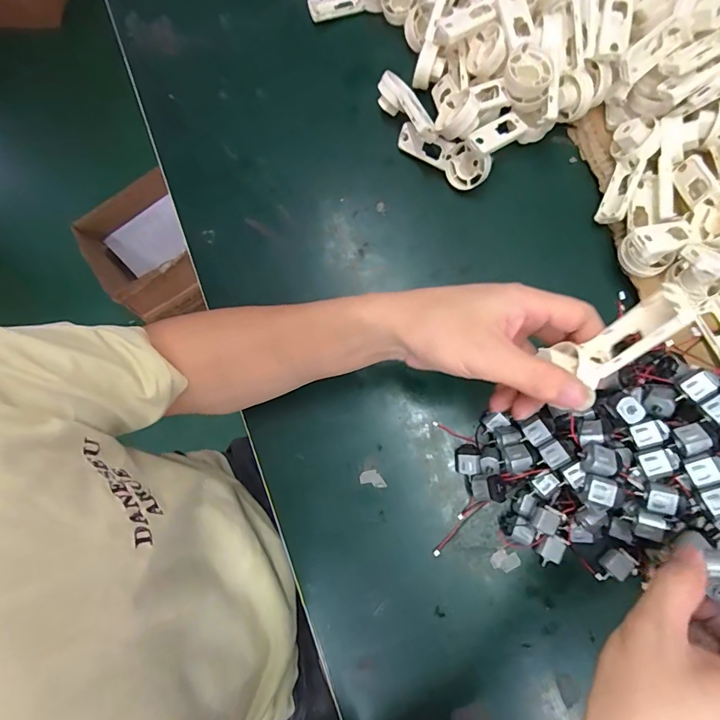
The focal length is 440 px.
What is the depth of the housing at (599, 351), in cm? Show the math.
Endpoints: (565, 370), (693, 308)
Actual size ≈ 7.9 cm
Size in the image = √((693 - 565)² + (370 - 308)²) = 142 px
Distance from the camera = focal length × actual size / size in the image = 440 × 7.9 / 142 = 24.5 cm
